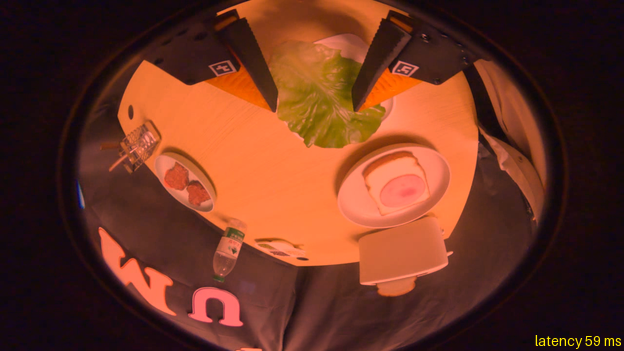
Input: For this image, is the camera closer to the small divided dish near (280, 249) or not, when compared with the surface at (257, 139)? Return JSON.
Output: {"estimate": false}
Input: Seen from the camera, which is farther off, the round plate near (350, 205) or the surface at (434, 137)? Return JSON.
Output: {"estimate": "round plate near (350, 205)"}
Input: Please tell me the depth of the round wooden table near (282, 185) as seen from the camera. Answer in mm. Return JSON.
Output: {"estimate_mm": 313}
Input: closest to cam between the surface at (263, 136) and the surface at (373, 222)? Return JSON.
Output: {"estimate": "surface at (263, 136)"}
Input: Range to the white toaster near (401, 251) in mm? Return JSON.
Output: {"estimate_mm": 273}
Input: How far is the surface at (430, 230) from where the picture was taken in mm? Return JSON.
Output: {"estimate_mm": 265}
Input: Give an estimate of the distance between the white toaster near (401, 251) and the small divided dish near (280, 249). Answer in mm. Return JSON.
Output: {"estimate_mm": 419}
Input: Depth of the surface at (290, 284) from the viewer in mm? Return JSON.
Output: {"estimate_mm": 694}
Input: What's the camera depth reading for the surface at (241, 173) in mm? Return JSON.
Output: {"estimate_mm": 306}
